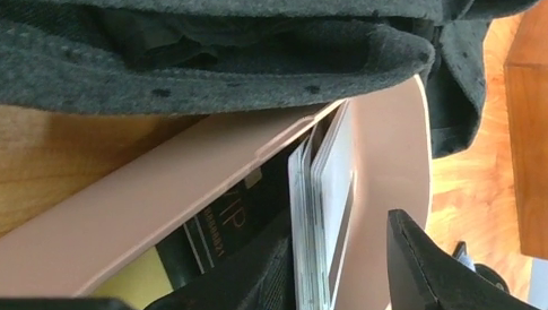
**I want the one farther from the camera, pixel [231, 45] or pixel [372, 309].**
pixel [372, 309]

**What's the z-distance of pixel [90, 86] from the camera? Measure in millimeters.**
114

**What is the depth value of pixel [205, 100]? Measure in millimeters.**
121

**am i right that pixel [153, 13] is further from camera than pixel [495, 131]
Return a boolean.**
False

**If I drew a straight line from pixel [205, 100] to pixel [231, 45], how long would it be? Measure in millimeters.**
35

